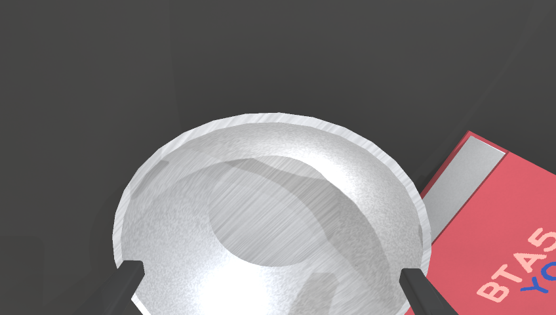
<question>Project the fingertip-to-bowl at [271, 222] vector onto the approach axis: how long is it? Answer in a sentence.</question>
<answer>Counting only the direction the gripper points, the bowl at [271, 222] is ahead of the jaw tips by 0.039 meters.</answer>
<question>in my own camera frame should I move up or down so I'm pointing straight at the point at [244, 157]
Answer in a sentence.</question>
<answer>Per the wrist feed, pointing the jaws at the point at [244, 157] needs a move up.</answer>
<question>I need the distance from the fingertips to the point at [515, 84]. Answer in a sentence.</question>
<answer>Distance from the claw tips to the point at [515, 84] is estimated at 0.125 meters.</answer>
